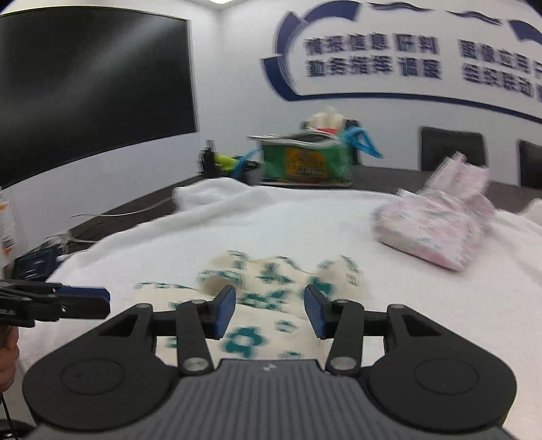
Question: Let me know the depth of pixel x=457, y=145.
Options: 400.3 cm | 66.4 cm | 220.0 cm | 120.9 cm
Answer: 120.9 cm

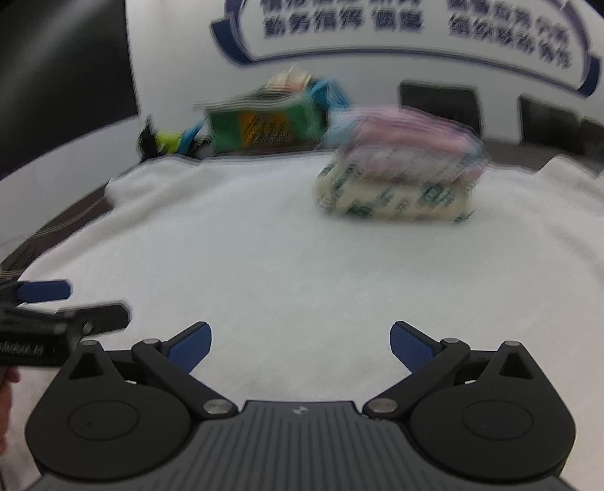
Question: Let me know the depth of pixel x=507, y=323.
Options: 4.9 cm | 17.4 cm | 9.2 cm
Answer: 17.4 cm

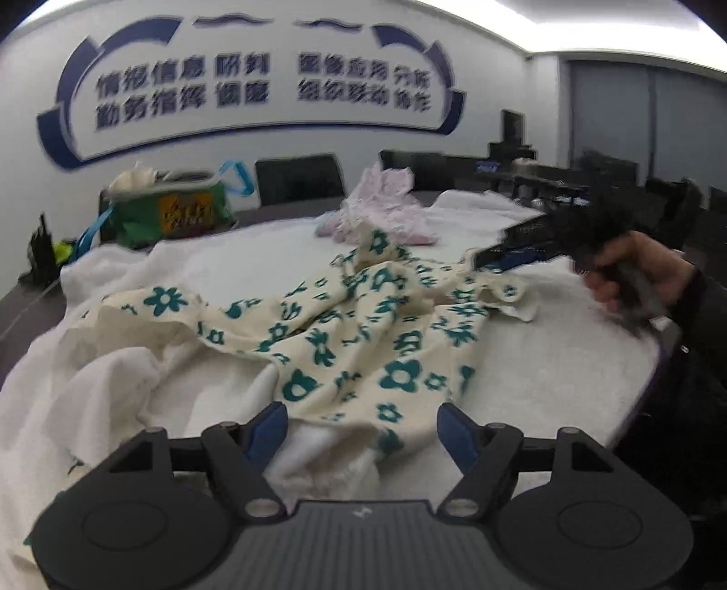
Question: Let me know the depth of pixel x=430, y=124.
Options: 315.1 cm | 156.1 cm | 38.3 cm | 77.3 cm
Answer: 315.1 cm

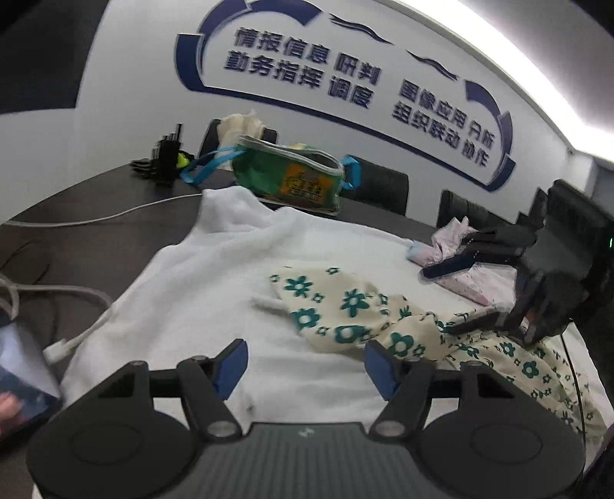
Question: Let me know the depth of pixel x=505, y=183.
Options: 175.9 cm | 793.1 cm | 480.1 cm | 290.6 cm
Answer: 290.6 cm

